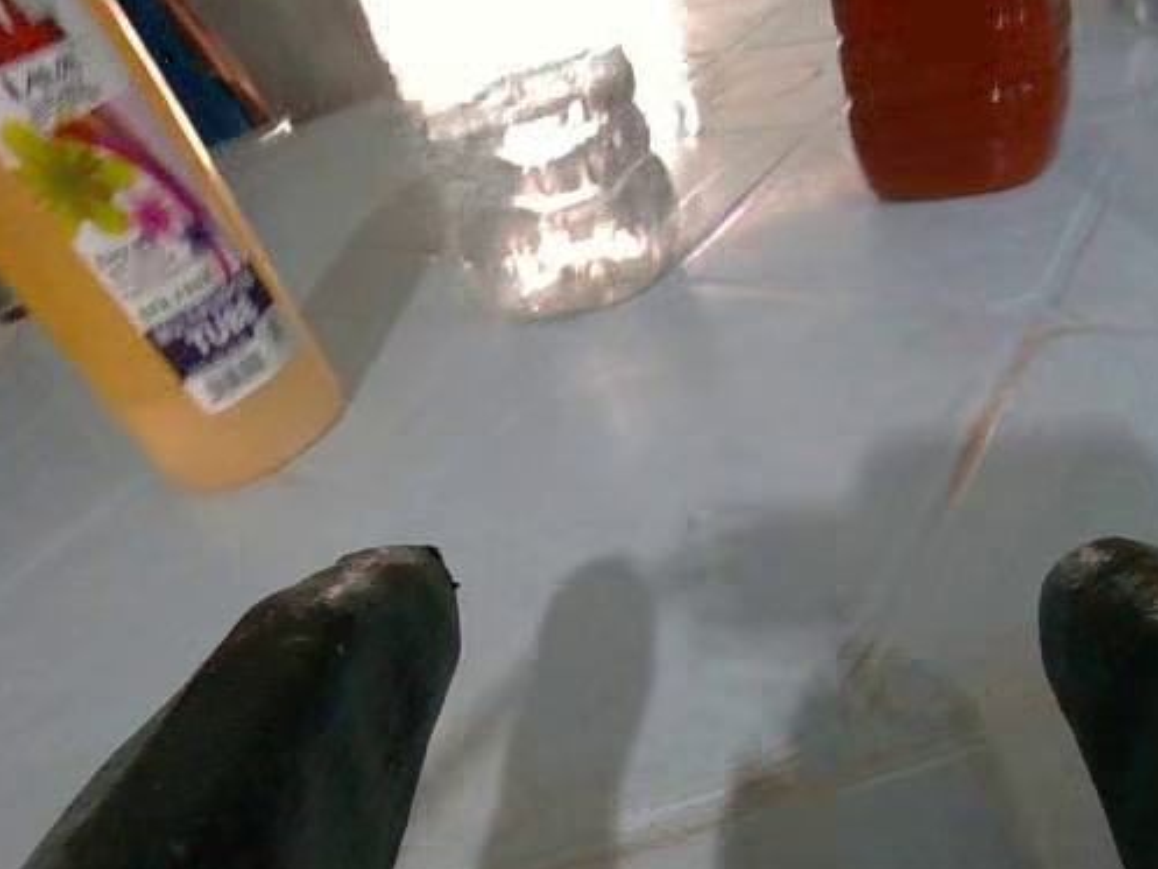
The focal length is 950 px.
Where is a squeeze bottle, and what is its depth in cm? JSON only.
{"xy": [140, 243], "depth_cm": 20.4}
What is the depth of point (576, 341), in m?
0.25
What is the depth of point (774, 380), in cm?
20.8
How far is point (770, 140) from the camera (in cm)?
33.7
